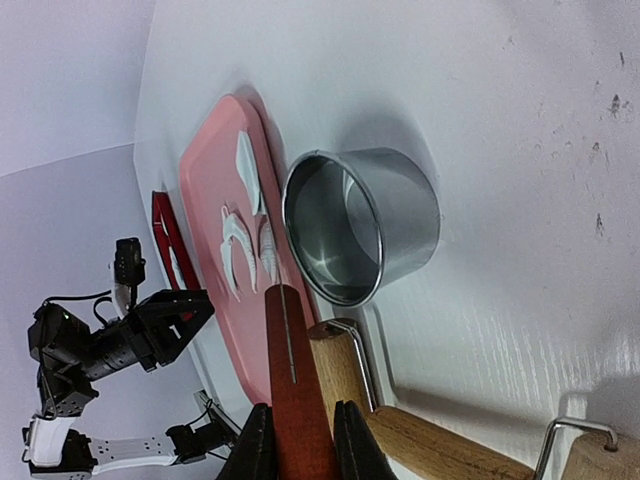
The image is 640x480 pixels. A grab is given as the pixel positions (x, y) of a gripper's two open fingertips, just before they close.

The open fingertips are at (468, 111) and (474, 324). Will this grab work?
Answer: No

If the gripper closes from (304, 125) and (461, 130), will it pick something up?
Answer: No

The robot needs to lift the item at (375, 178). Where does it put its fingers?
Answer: [[343, 125], [400, 308]]

